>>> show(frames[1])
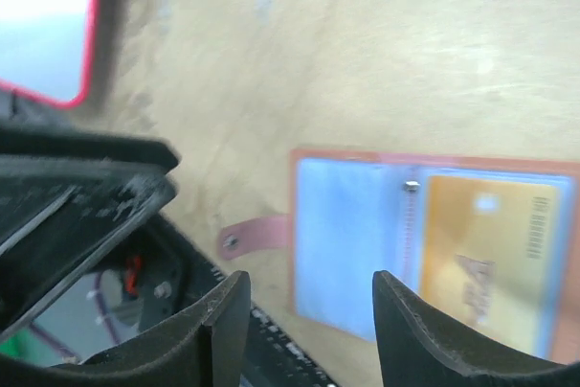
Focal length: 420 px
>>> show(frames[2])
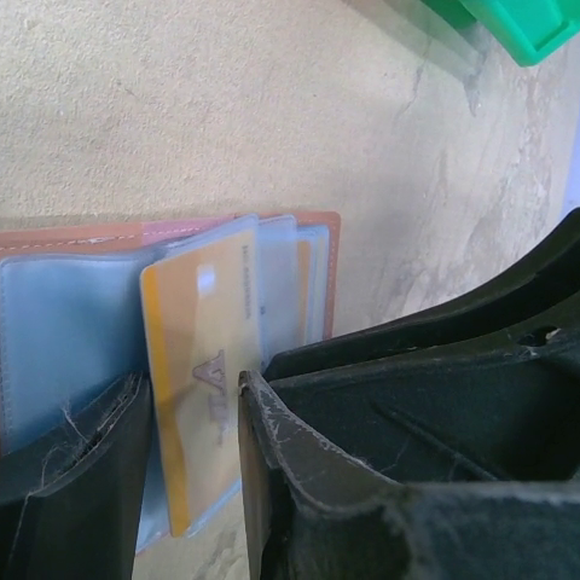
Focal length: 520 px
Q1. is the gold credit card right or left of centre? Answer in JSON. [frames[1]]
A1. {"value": "right"}

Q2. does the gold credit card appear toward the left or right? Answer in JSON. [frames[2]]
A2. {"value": "left"}

